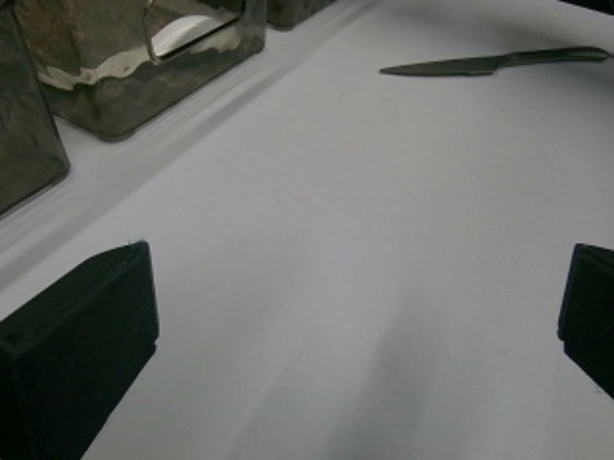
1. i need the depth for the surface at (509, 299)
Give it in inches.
7.0
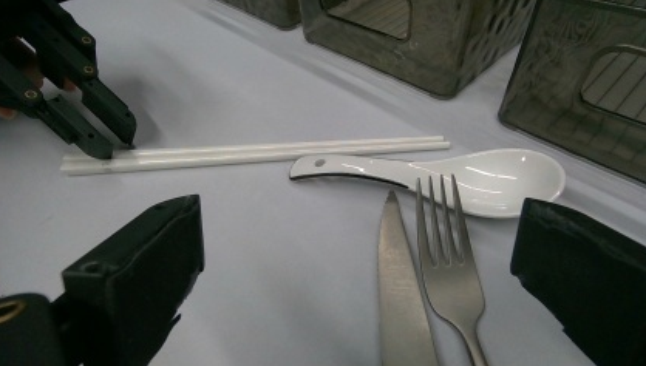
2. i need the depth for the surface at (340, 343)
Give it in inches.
5.3
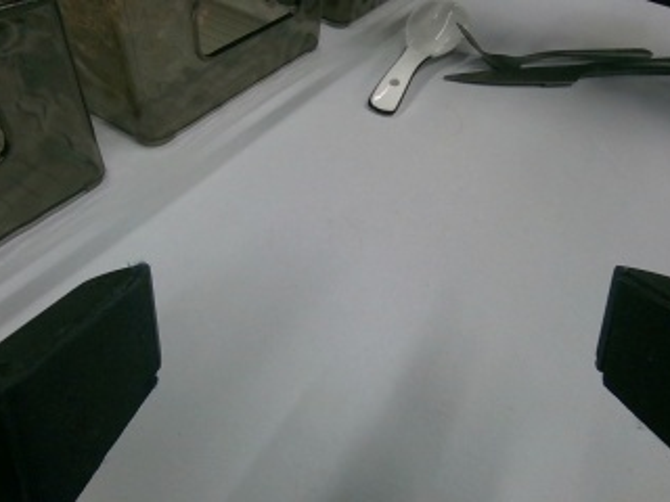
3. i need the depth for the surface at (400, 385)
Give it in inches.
6.1
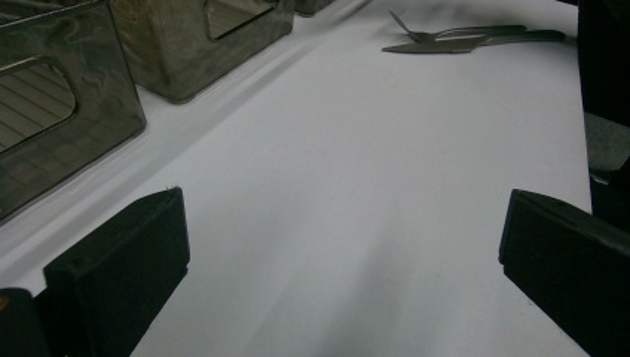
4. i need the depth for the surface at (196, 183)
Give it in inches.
7.1
